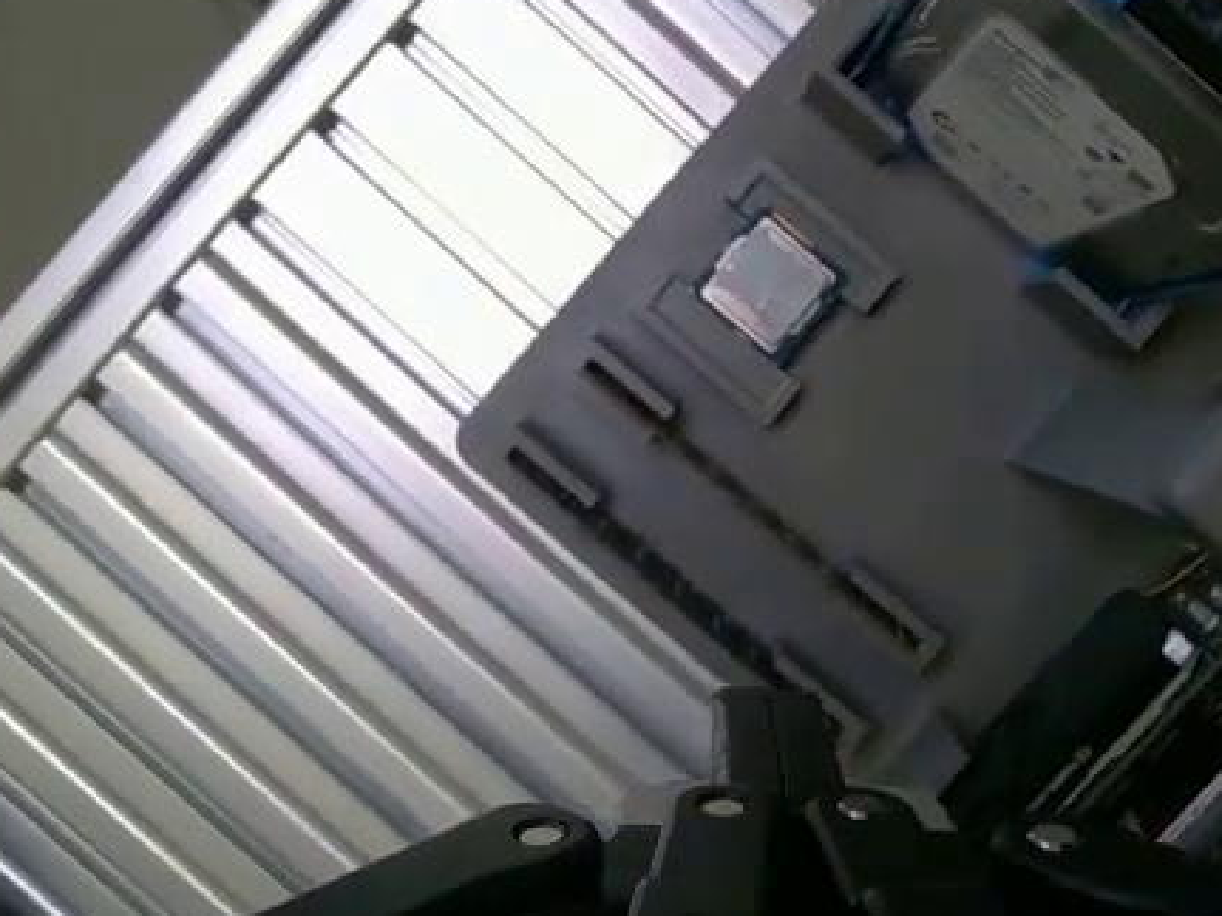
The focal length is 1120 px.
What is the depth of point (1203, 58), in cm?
21.4
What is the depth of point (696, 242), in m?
0.36
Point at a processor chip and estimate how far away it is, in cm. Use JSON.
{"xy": [772, 282], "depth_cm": 35.0}
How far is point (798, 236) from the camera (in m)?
0.35
